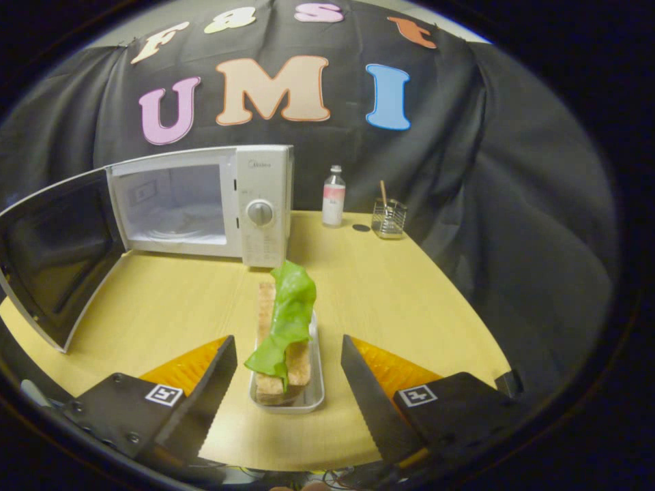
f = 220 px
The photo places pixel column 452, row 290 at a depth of 42.7 cm.
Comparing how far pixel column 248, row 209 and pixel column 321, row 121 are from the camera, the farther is pixel column 321, row 121.
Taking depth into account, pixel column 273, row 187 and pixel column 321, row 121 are 43.3 cm apart.
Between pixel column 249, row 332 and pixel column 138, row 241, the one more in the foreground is pixel column 249, row 332.
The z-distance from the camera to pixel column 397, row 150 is 65.9 cm.
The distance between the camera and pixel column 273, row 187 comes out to 32.8 cm.
